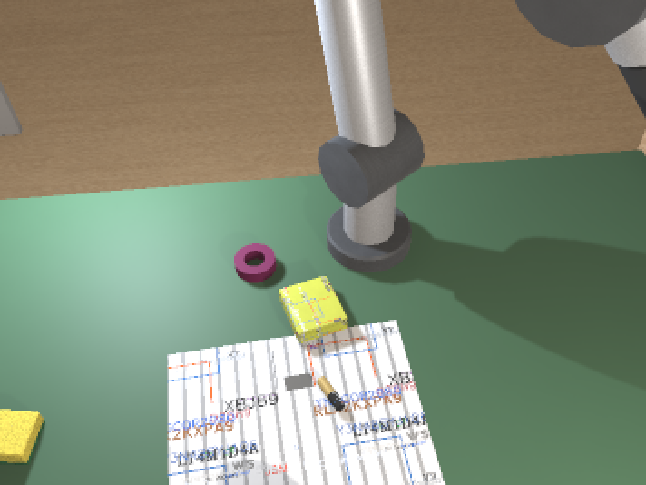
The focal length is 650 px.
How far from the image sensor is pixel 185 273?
999 millimetres

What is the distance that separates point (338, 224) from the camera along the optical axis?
3.320ft

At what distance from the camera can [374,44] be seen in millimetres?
784

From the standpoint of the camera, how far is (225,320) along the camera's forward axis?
93.4 cm

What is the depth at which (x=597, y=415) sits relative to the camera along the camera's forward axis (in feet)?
2.664

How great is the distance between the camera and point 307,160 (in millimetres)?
2218
